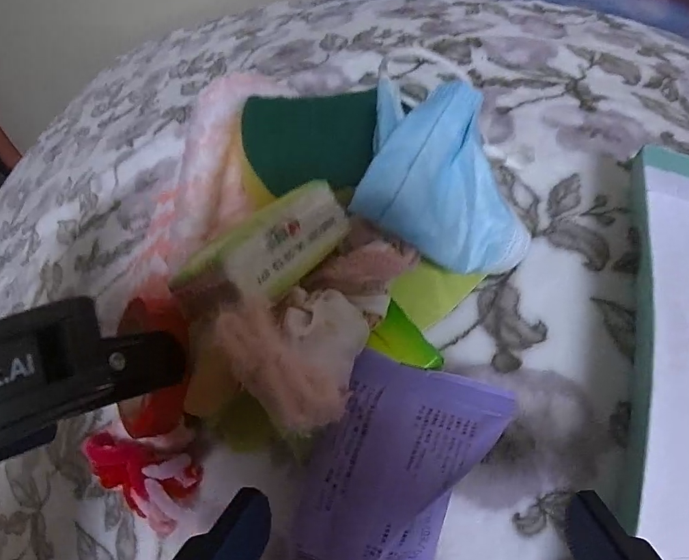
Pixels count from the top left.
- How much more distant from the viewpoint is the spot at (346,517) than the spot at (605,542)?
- around 4.6 centimetres
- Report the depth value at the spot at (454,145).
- around 15.0 centimetres
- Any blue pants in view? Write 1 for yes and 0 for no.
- 0
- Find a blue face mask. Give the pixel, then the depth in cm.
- (441,187), 14.4 centimetres
